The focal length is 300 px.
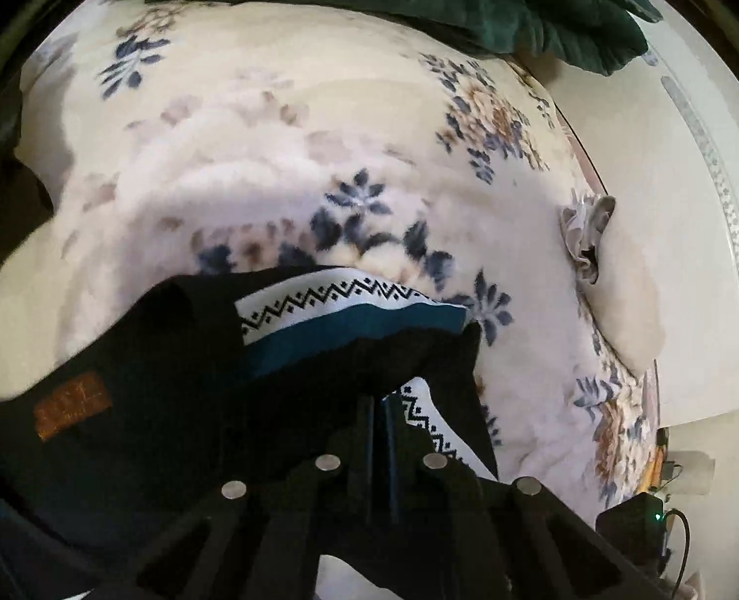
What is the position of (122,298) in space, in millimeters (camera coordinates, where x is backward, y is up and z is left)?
(-108, 3, 117)

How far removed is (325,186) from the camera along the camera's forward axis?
169 millimetres

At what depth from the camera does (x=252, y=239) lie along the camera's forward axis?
144 mm

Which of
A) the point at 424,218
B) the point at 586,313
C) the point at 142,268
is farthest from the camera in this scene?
the point at 586,313

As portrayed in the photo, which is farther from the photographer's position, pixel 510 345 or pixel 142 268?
pixel 510 345

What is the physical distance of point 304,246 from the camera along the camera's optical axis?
157 mm

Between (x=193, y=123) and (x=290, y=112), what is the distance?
64 millimetres

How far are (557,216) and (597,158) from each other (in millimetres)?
451

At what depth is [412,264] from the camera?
18.7 centimetres

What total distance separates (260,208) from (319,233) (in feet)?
0.117

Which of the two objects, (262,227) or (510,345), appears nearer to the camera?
(262,227)

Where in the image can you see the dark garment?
(151, 372)

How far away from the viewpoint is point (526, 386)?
0.216 meters

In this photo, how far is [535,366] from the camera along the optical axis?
0.747 ft

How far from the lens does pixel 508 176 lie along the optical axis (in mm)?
272

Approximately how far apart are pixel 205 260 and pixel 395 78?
22.9 centimetres

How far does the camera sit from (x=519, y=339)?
0.224 meters

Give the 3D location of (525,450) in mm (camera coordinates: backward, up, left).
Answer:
(-201, -122, -128)
